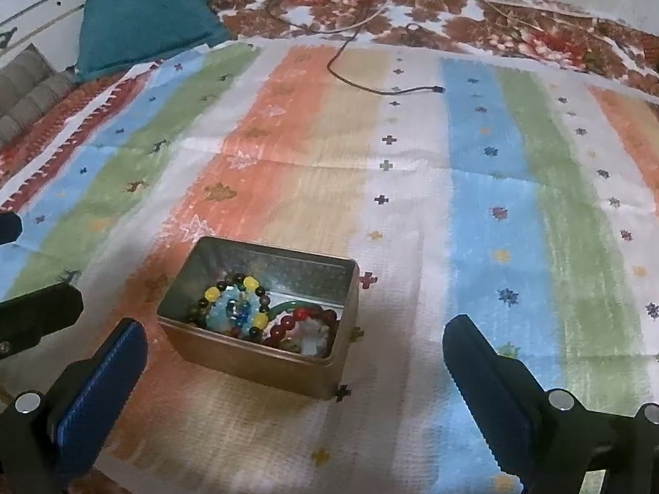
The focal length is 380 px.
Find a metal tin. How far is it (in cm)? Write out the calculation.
Pixel: (314, 278)
Edge pixels: (240, 377), (273, 247)
Size in pixels = √((273 - 240)² + (377 - 247)²) = 134 px
Real size ≈ 10.9 cm
Distance from the camera = focal length × real size / size in pixels = 380 × 10.9 / 134 = 30.9 cm
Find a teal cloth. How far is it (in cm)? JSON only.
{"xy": [139, 15], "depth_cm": 84.2}
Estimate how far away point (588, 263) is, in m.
0.324
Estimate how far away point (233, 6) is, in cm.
97.5
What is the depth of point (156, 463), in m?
0.225
